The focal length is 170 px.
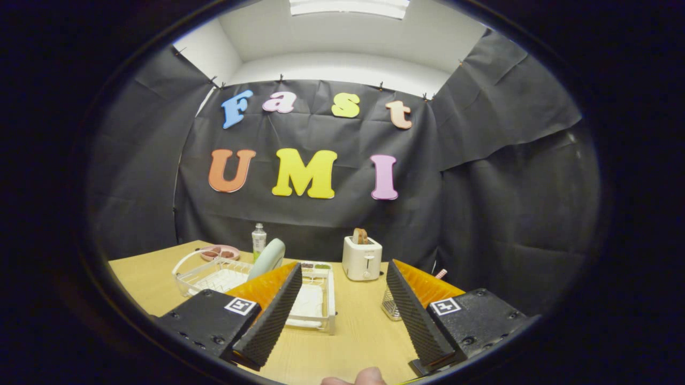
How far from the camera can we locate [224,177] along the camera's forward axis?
82.1cm

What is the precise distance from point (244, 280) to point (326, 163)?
776mm

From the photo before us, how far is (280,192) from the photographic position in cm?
88.3

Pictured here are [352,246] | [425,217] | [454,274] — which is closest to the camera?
[352,246]

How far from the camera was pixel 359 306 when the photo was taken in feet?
1.26

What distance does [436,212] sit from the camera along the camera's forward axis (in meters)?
0.99

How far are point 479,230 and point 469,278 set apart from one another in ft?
1.00

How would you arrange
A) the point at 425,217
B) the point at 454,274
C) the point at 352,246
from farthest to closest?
1. the point at 425,217
2. the point at 454,274
3. the point at 352,246

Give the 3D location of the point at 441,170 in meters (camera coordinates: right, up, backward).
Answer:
(0.622, 0.201, -1.007)

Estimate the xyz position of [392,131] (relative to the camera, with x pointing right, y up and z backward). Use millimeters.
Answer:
(290, 487, -1027)

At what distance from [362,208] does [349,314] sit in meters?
0.67

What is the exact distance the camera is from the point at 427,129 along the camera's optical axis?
1.05m

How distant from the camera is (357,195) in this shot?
949 millimetres

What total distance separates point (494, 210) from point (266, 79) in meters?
1.70

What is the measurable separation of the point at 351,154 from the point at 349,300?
2.754 ft

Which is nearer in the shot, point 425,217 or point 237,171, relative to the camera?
point 237,171

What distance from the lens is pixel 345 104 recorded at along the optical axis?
99.0 centimetres

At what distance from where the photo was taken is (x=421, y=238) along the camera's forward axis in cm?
97.6

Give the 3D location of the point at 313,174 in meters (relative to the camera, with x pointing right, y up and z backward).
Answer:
(-0.184, 0.143, -0.925)

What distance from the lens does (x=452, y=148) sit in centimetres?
88.3

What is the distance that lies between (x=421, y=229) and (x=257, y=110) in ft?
4.51

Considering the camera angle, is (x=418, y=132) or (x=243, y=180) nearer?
(x=243, y=180)
